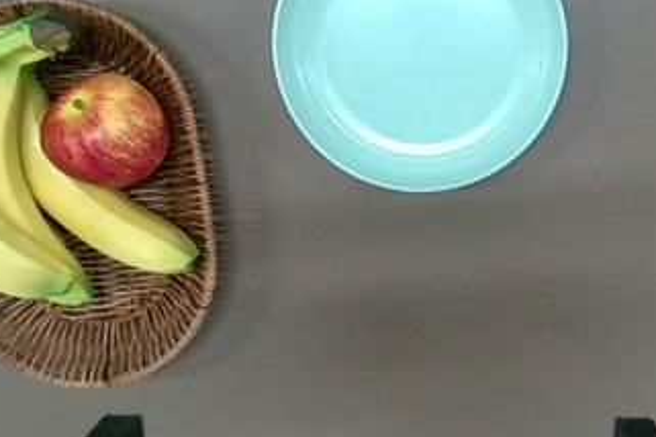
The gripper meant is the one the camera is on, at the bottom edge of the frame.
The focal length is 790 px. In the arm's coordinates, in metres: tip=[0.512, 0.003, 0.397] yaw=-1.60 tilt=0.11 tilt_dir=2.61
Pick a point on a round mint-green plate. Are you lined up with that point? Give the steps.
Round mint-green plate: pixel (417, 35)
Spot straight below the gripper: (446, 121)
Error right in the picture ≈ -0.019 m
Error up in the picture ≈ 0.060 m
Picture right, in the arm's axes = (cos(yaw), sin(yaw)) = (cos(-1.60), sin(-1.60)) = (-0.029, -1.000)
Picture up, in the arm's axes = (-sin(yaw), cos(yaw)) = (1.000, -0.029)
Move = error right * picture right + error up * picture up = -0.019 * (-0.029, -1.000) + 0.060 * (1.000, -0.029) = (0.061, 0.017) m
Target = tip + move = (0.512, 0.003) + (0.061, 0.017) = (0.573, 0.020) m
Length of the move = sqrt(0.061^2 + 0.017^2) = 0.063 m
Lined up (within 0.02 m)? 0.063 >= 0.02, so no
